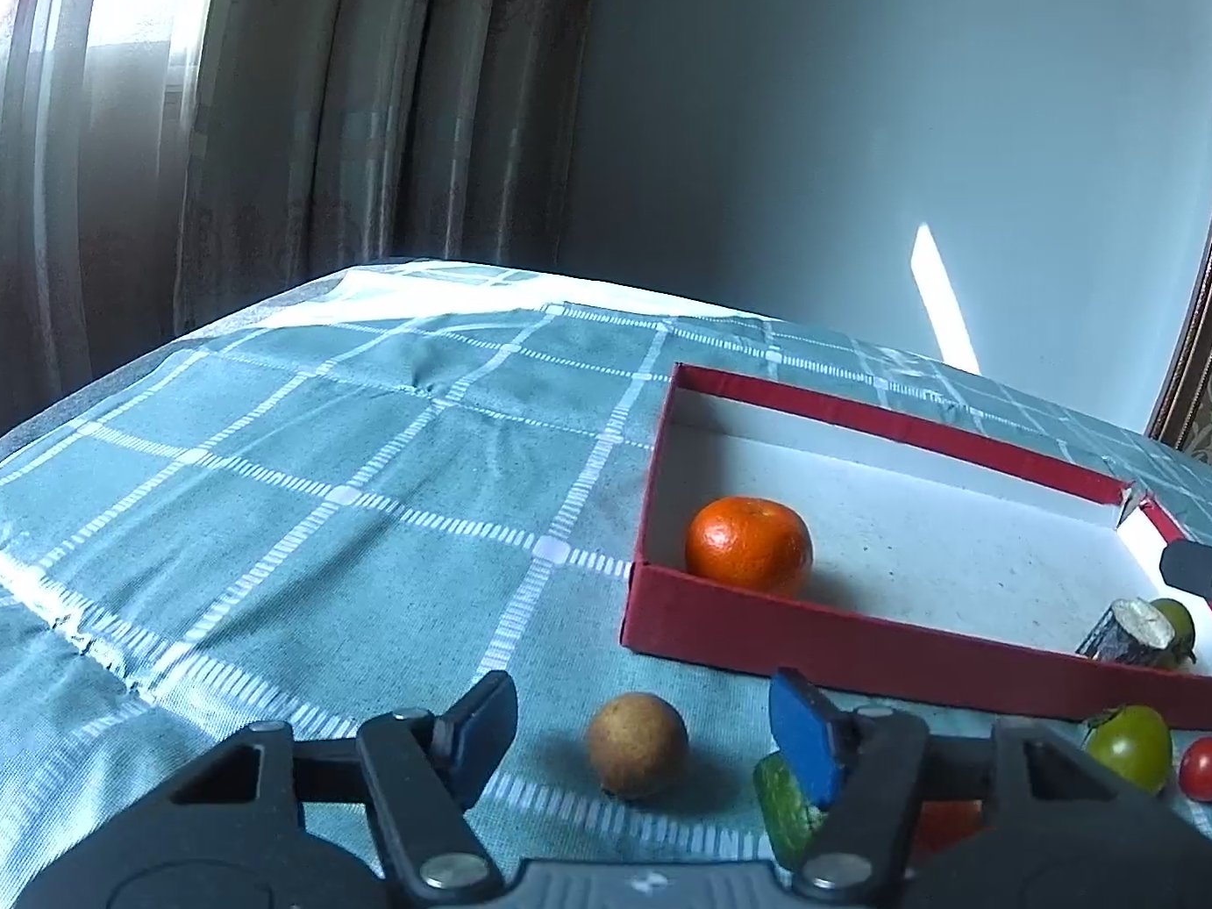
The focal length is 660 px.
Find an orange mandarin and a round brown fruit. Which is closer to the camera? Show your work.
Orange mandarin: at (747, 545), depth ≈ 20.9 cm
Round brown fruit: at (638, 744), depth ≈ 14.7 cm
Compare the depths: 14.7 < 20.9
Closer: round brown fruit
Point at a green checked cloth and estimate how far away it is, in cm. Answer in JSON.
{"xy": [272, 514], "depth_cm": 22.4}
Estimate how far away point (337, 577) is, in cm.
20.4
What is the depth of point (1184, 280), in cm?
77.8
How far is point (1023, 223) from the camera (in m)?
0.911
